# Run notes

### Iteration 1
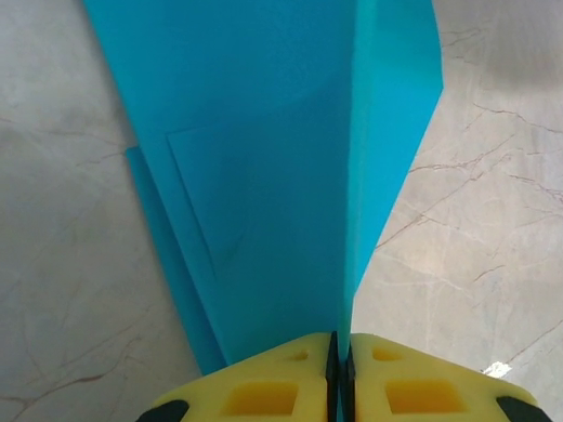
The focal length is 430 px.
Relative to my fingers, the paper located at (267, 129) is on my left.
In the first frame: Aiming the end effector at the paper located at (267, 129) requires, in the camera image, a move up.

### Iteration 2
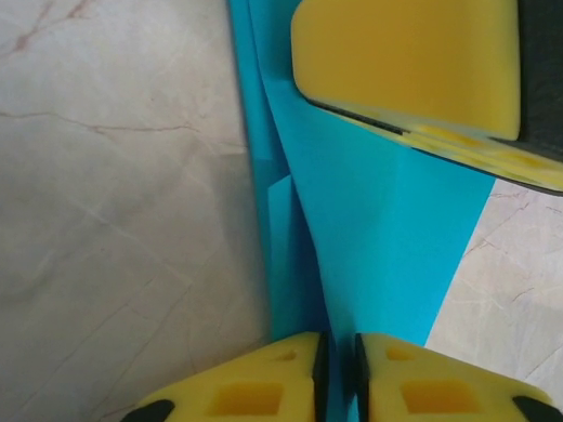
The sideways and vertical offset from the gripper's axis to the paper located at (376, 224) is 0.009 m to the right and 0.020 m up.
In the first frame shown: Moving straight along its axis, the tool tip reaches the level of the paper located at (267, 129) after 0.028 m.

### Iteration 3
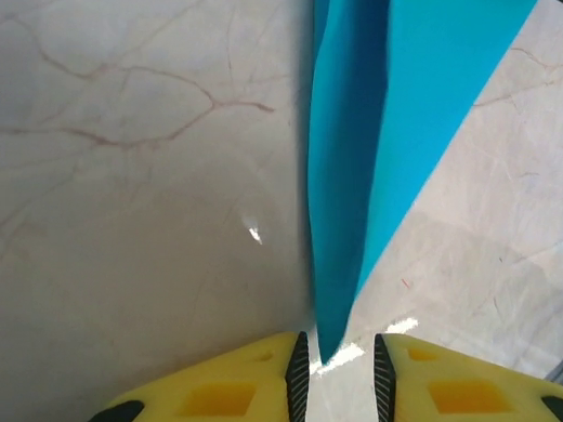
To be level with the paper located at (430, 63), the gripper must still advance 0.040 m.

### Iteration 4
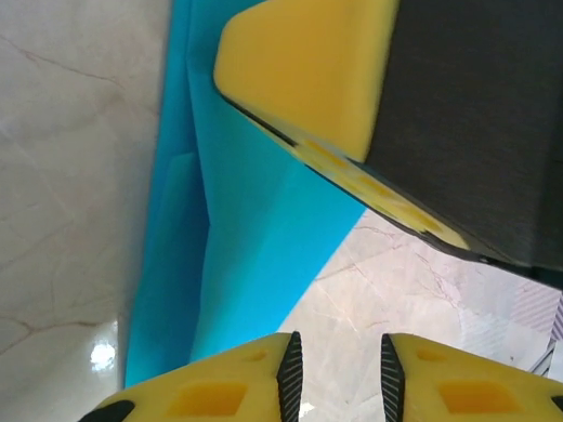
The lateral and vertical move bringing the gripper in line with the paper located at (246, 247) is 0.026 m to the left and 0.007 m up.

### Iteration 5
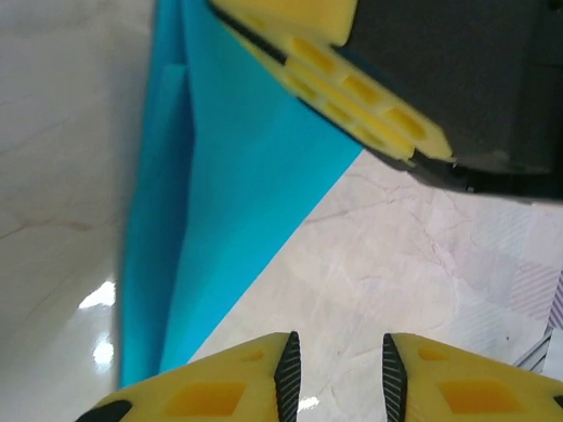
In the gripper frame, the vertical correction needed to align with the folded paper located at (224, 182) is 0.024 m up.

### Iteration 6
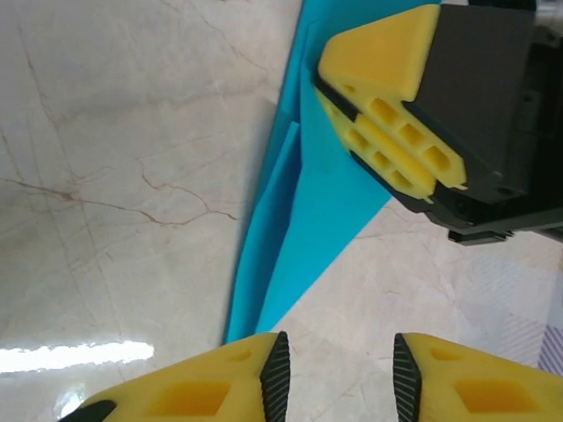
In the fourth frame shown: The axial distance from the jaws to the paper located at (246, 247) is 0.032 m.
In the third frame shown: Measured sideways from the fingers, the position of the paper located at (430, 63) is 0.022 m to the right.
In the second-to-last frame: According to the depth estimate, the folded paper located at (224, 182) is 0.116 m from the camera.
